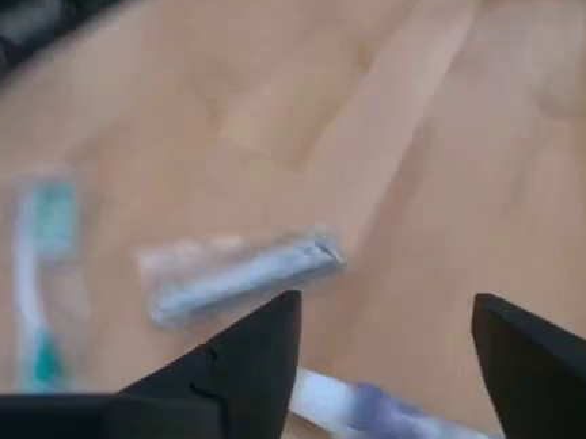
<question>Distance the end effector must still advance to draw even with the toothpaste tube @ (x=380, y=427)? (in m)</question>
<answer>0.020</answer>
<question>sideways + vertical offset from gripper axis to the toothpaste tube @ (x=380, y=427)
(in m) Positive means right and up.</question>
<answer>[-0.002, -0.058]</answer>
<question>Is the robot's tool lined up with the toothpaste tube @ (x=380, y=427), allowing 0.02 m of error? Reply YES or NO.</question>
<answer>NO</answer>
